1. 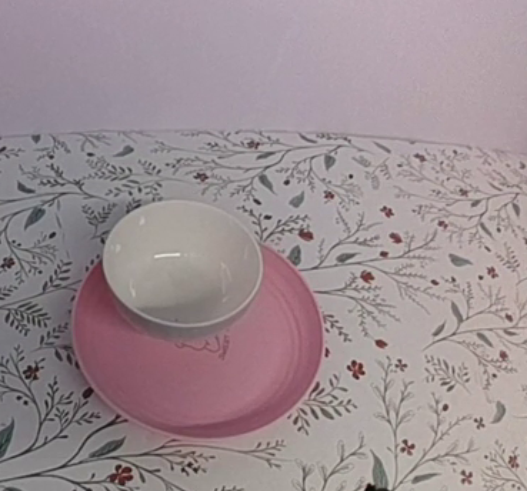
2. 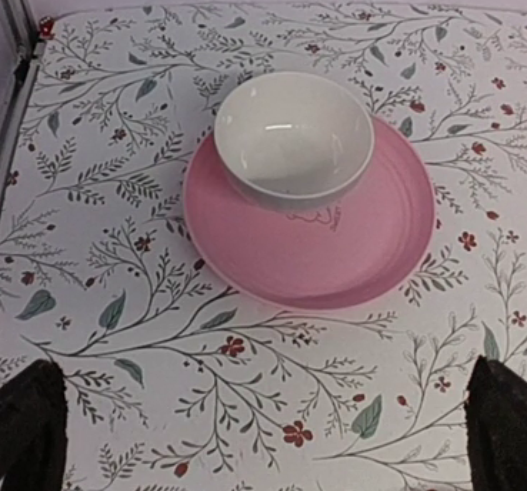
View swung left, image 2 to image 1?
no
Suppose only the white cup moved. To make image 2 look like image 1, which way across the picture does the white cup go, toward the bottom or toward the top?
toward the bottom
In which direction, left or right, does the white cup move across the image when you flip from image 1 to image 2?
right
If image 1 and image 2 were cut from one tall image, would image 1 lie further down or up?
up
